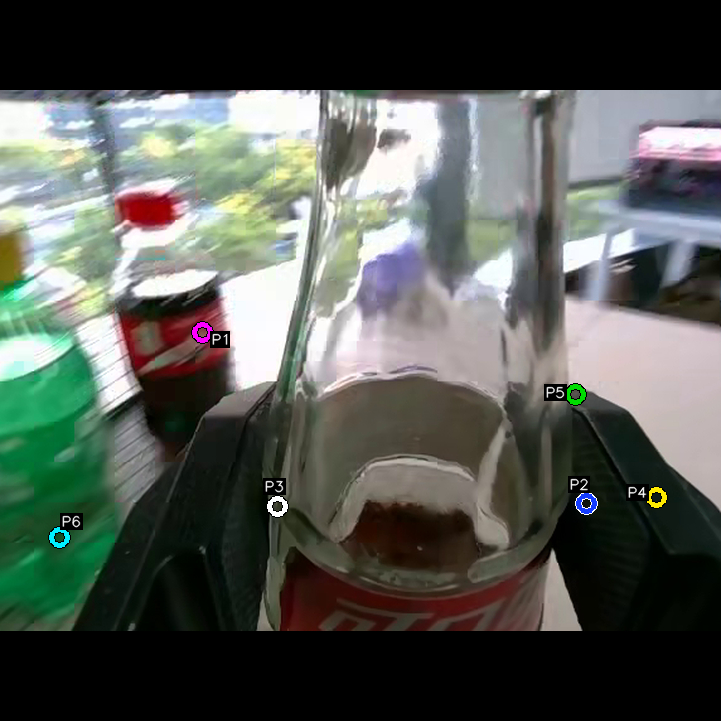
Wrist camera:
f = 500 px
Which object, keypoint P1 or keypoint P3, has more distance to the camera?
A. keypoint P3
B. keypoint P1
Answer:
B. keypoint P1
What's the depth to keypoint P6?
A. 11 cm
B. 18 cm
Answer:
B. 18 cm
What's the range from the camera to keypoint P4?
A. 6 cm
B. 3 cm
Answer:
A. 6 cm
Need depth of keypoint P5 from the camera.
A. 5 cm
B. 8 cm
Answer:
B. 8 cm
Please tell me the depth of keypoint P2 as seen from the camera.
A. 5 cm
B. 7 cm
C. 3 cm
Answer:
B. 7 cm
